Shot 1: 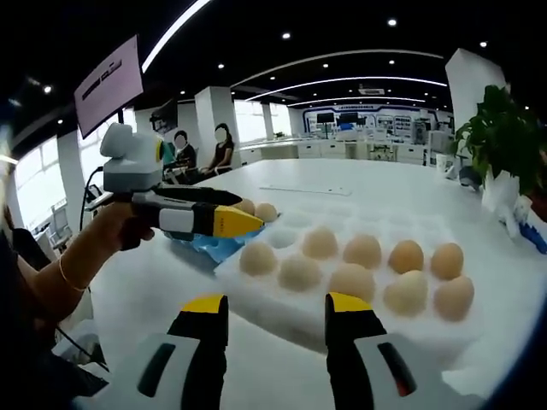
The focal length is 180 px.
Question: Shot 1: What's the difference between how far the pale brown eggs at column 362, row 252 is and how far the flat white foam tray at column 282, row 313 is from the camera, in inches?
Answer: 1.1

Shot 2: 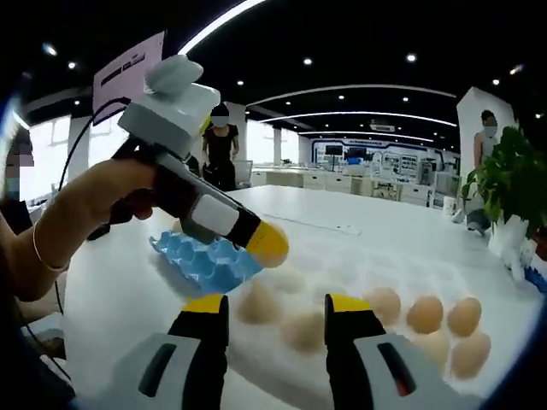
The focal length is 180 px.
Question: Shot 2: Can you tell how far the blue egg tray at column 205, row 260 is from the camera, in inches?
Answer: 9.4

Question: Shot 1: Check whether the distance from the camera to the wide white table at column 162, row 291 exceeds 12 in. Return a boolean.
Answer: False

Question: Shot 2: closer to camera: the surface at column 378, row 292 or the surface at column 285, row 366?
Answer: surface at column 285, row 366

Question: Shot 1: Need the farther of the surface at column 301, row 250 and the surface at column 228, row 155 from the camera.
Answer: surface at column 228, row 155

